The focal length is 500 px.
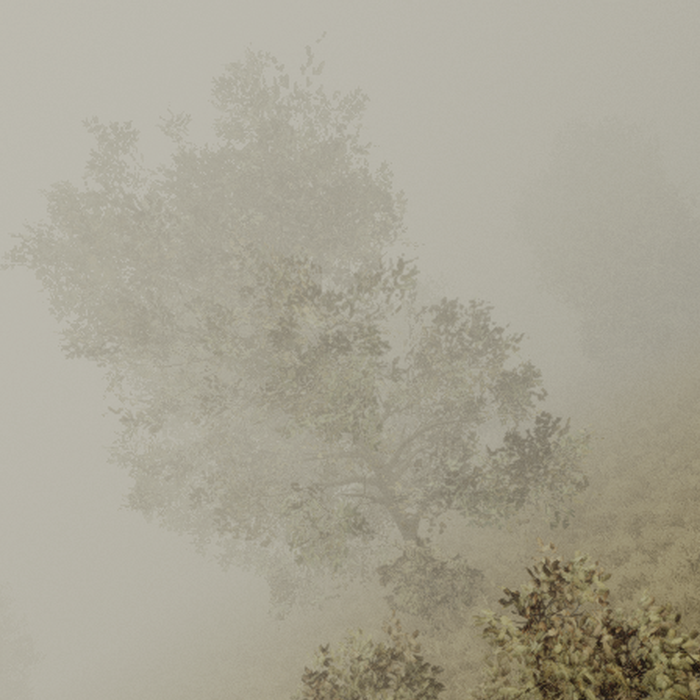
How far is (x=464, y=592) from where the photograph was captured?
13.1 meters

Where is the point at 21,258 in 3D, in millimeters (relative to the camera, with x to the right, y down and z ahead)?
(-8730, -2380, 13412)

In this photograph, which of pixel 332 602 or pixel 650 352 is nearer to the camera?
pixel 332 602

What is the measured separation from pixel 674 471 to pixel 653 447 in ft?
8.98

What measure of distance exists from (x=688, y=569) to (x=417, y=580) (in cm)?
623

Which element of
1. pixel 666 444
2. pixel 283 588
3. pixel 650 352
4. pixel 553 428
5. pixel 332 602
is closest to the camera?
pixel 553 428

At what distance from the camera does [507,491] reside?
13.8m

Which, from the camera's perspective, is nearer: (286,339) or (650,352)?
(286,339)

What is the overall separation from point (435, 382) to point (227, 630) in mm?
24385

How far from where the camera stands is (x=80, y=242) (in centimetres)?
1401

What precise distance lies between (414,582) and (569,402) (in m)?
29.2

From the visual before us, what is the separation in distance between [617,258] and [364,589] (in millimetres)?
29836

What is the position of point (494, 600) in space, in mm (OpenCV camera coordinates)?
(3945, 6874, 13268)

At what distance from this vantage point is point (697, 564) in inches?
389

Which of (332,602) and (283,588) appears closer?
(283,588)

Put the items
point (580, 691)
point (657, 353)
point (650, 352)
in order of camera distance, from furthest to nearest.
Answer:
point (650, 352), point (657, 353), point (580, 691)

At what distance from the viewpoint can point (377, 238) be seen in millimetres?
17509

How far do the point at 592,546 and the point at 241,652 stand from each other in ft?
59.5

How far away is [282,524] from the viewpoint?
1973 centimetres

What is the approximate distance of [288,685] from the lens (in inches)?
579
